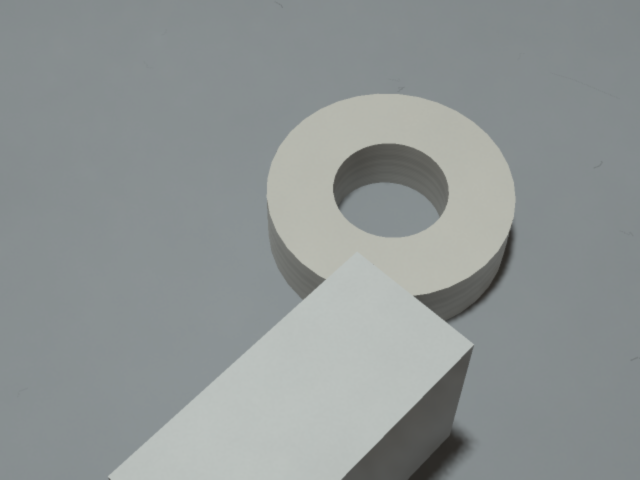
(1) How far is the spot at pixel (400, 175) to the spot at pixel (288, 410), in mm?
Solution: ~111 millimeters
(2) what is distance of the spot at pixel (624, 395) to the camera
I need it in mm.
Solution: ~302 millimeters
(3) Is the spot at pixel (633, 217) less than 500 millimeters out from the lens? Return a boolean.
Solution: True
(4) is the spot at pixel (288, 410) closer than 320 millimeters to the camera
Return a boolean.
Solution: True
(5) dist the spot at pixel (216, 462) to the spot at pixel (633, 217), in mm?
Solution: ~158 millimeters
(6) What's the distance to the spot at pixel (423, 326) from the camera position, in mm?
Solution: ~256 millimeters
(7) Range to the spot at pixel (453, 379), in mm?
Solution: ~259 millimeters
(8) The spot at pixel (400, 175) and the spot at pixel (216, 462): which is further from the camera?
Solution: The spot at pixel (400, 175)
